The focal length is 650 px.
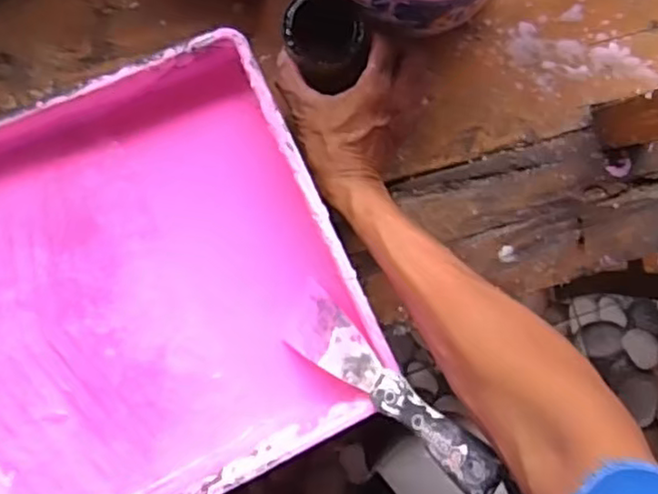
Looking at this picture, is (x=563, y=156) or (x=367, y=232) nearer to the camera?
(x=367, y=232)

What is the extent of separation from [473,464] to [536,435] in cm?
7.3

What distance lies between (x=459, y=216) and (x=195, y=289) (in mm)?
211

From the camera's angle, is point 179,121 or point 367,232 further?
point 179,121

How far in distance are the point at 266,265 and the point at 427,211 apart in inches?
5.30

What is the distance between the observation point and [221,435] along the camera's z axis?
1.668ft

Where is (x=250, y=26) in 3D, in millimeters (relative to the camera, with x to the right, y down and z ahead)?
(-62, -180, 518)

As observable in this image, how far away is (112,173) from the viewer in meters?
0.497

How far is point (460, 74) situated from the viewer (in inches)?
20.62

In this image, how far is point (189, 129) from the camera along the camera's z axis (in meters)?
0.495

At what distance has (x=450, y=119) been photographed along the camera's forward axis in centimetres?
52.7

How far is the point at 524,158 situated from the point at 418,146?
92mm

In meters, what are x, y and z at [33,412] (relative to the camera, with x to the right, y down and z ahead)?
(-0.194, 0.105, 0.499)

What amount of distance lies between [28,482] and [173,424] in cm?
9.3

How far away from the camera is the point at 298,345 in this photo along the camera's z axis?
49.3 cm

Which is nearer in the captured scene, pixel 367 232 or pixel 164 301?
pixel 367 232

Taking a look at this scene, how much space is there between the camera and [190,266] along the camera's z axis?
1.651 feet

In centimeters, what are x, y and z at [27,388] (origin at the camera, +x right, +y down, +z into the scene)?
(-19.8, 8.9, 49.7)

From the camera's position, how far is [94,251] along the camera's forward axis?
498mm

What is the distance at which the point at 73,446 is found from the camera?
0.501m

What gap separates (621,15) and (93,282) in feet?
1.555
